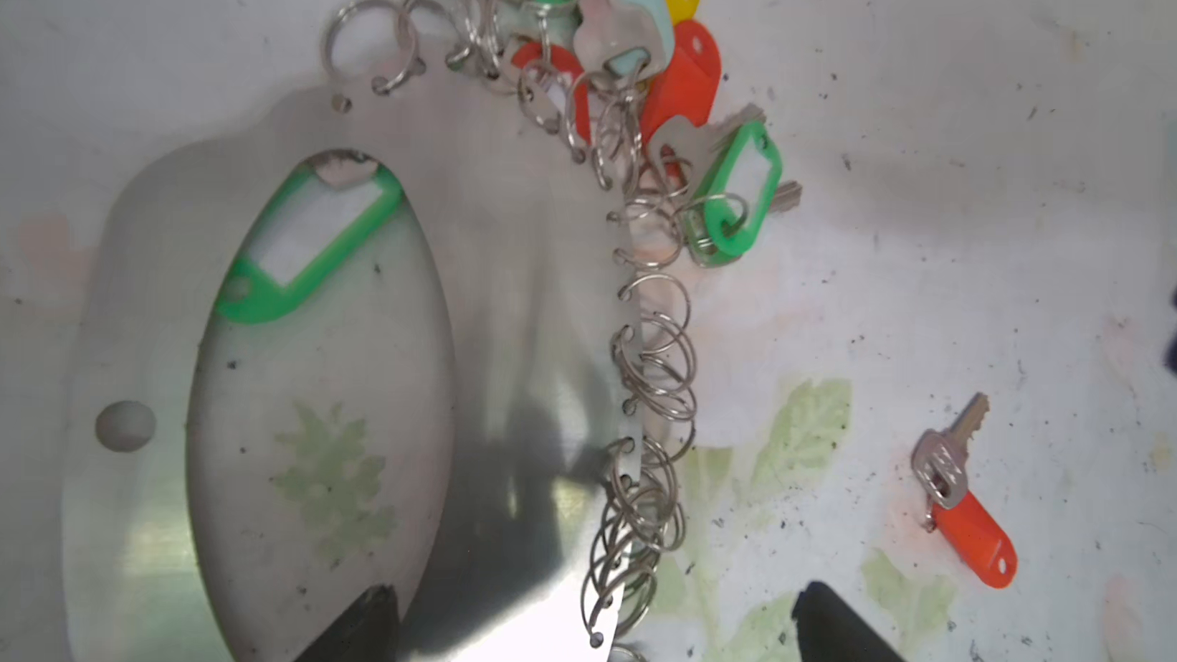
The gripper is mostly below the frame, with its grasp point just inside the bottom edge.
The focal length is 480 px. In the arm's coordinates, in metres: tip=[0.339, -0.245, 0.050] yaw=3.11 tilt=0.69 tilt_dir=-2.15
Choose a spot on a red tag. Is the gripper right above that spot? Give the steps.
Red tag: pixel (686, 84)
Where the gripper would land: (541, 560)
Gap right in the picture ≈ 0.045 m
Gap up in the picture ≈ 0.131 m
Picture right, in the arm's axes = (cos(yaw), sin(yaw)) = (cos(3.11), sin(3.11)) = (-1.000, 0.032)
Picture up, in the arm's axes = (-sin(yaw), cos(yaw)) = (-0.032, -1.000)
Move = gap right × picture right + gap up × picture up = 0.045 × (-1.000, 0.032) + 0.131 × (-0.032, -1.000) = (-0.049, -0.130) m
Target = tip + move = (0.339, -0.245) + (-0.049, -0.130) = (0.290, -0.375) m
Length of the move = √((-0.049)² + (-0.130)²) = 0.139 m
Lined up (within 0.02 m)? 0.139 ≥ 0.02, so no
